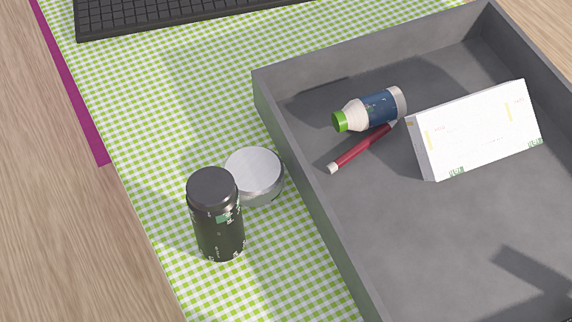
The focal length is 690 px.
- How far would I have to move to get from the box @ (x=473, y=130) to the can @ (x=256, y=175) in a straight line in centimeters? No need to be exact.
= 30
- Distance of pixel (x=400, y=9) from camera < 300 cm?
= yes
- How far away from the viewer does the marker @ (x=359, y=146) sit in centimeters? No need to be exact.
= 98
